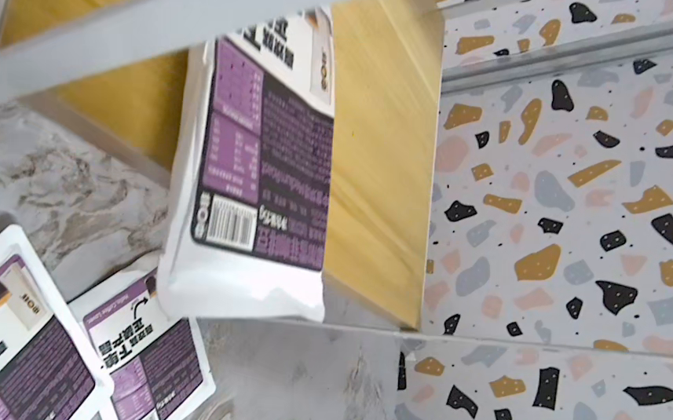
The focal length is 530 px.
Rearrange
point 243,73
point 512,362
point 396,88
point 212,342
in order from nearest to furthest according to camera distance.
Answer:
point 243,73 → point 396,88 → point 212,342 → point 512,362

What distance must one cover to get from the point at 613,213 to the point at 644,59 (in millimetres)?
200

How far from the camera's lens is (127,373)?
12.31 inches

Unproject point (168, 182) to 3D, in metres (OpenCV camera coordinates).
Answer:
(-0.049, -0.007, 0.148)

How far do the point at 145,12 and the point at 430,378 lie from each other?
83.3 cm

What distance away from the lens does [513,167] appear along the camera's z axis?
89.9 centimetres

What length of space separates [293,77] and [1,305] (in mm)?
182

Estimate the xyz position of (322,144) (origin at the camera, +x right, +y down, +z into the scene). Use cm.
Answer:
(-0.7, -2.2, 20.6)

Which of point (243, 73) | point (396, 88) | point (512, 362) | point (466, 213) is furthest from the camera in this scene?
point (466, 213)

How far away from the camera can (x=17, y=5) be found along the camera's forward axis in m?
0.10

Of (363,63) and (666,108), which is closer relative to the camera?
(363,63)

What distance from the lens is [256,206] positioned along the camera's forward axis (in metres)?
0.16

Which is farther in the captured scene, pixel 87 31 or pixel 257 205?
pixel 257 205

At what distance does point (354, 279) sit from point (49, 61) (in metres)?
0.19

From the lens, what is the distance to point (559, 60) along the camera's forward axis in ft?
2.93

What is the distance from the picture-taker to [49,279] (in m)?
0.26

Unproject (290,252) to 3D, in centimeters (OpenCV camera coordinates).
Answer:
(-1.7, 1.4, 18.2)

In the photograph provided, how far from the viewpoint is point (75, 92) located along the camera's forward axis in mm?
112

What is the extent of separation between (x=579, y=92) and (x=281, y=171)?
2.648ft

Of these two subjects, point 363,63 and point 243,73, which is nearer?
point 243,73

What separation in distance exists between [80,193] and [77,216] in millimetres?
14

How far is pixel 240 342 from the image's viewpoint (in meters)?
0.45

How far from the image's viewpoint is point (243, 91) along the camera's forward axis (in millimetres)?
157
